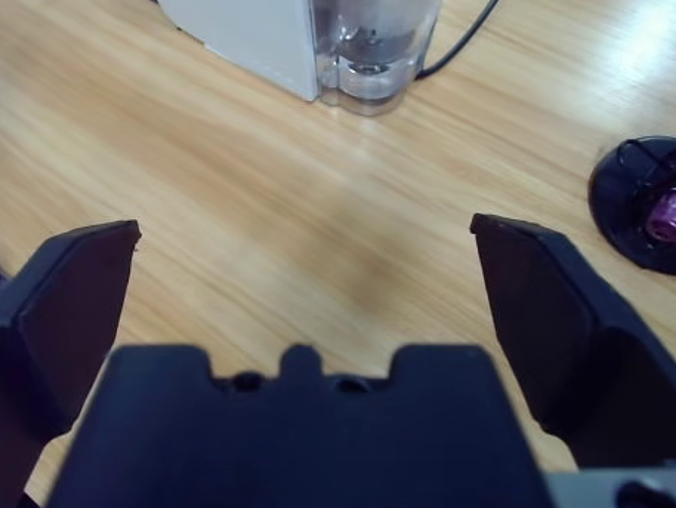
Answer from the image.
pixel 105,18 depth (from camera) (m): 0.42
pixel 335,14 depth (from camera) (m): 0.28
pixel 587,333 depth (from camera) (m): 0.08
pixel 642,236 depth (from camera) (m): 0.34
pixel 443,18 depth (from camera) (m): 0.41
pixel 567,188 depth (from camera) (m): 0.36
